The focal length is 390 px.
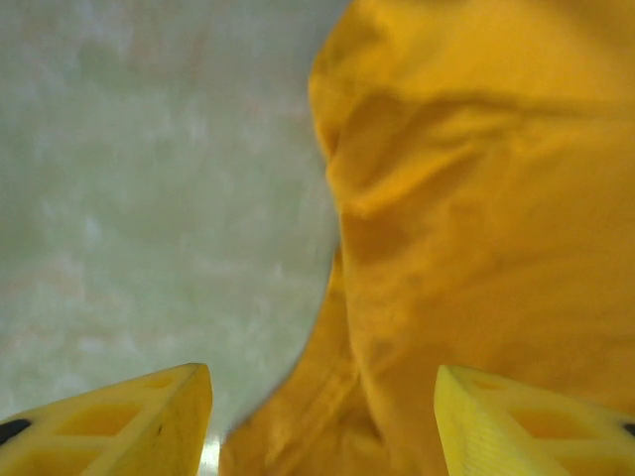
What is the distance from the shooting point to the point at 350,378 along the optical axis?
8.83 inches

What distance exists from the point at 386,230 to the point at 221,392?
137 mm

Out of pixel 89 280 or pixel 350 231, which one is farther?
pixel 89 280

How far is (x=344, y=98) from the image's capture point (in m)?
0.212

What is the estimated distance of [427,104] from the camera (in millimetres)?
190

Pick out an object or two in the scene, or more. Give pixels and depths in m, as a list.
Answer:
- shirt [476, 198]: 0.189 m

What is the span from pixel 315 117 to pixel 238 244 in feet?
0.283

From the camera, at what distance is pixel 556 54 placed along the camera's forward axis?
0.150 metres

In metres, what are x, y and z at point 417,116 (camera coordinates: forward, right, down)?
(0.194, 0.050, -0.060)

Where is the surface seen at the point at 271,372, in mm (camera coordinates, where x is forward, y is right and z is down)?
(232, -28, 80)

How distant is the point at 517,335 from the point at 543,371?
2.5 cm

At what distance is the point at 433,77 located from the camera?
0.183m

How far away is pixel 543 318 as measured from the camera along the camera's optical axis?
8.20 inches

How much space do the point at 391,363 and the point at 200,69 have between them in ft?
0.658

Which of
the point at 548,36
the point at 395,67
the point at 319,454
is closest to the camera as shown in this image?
the point at 548,36

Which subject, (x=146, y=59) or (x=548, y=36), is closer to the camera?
(x=548, y=36)

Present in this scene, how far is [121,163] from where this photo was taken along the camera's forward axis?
234 millimetres

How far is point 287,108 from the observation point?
232mm
